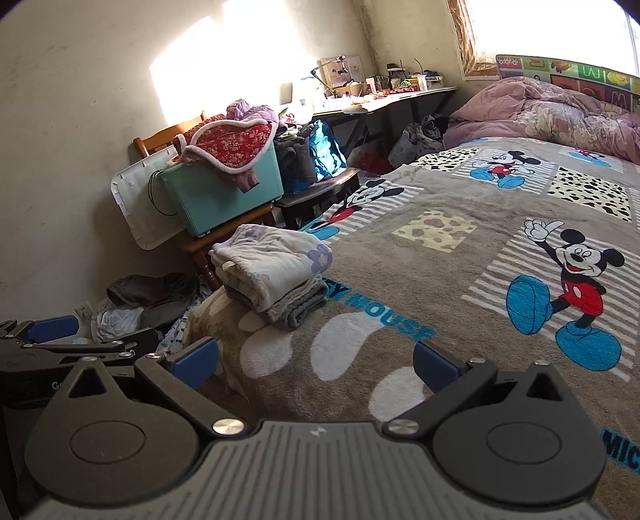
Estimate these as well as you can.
1. Pixel [383, 37] nearer to the lens than pixel [195, 59]? True or false?
false
2. Work out how far pixel [195, 59] is from pixel [133, 111]. No need to be exact.
0.43 m
3. Determine whether pixel [133, 111] or pixel [64, 327] is closer to the camera.
pixel [64, 327]
